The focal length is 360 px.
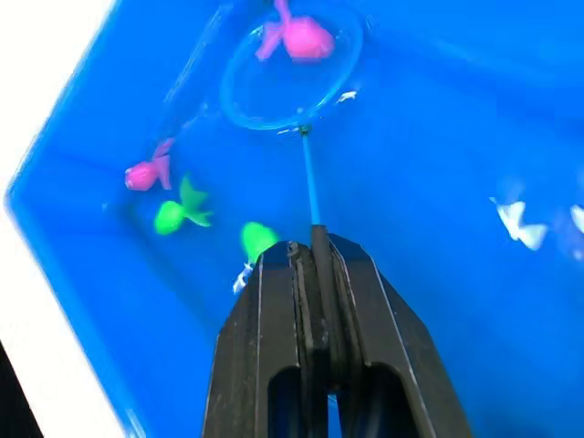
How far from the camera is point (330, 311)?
65 mm

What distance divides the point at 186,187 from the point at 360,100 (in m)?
0.112

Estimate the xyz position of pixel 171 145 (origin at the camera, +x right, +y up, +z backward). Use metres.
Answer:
(-0.074, 0.044, -0.220)

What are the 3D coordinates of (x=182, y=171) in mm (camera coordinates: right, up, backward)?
(-66, 27, -216)

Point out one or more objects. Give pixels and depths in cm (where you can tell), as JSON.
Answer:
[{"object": "net", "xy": [307, 174]}, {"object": "pink fish", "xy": [301, 38], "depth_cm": 17.0}]

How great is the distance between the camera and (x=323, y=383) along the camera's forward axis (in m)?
0.061

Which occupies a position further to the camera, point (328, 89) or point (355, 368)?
point (328, 89)

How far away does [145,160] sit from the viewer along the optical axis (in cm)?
21.7

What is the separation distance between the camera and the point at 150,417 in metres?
0.114

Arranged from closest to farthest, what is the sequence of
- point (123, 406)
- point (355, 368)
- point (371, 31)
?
point (355, 368) < point (123, 406) < point (371, 31)

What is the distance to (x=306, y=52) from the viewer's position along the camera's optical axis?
0.567ft

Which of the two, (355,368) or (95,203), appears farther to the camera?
(95,203)

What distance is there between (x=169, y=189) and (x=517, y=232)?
182 millimetres

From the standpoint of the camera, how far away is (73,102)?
0.187 metres

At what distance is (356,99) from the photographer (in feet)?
0.528

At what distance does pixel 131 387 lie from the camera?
12.1cm

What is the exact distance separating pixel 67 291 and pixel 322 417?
5.14 inches

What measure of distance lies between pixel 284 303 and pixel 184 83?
0.597 ft
